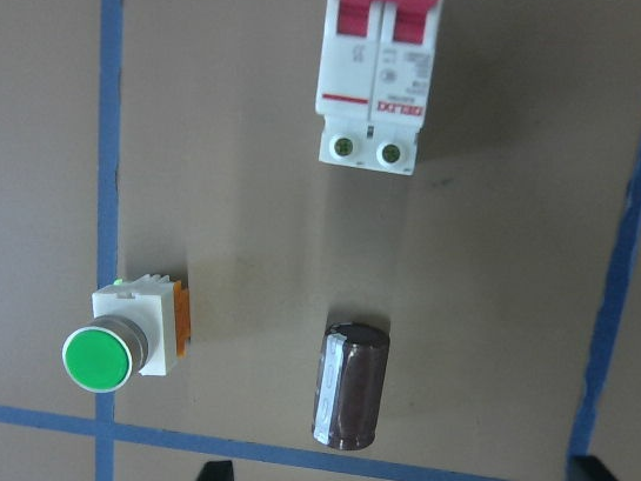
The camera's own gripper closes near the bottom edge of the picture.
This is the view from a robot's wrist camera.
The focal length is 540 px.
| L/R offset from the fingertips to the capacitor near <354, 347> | left 1.2 cm |
